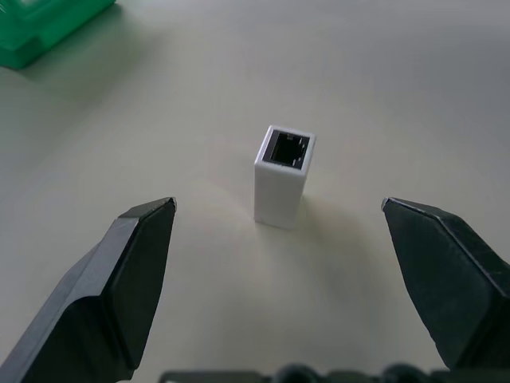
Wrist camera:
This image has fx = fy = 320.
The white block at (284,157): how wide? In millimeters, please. 17
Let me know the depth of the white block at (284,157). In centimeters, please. 10.8
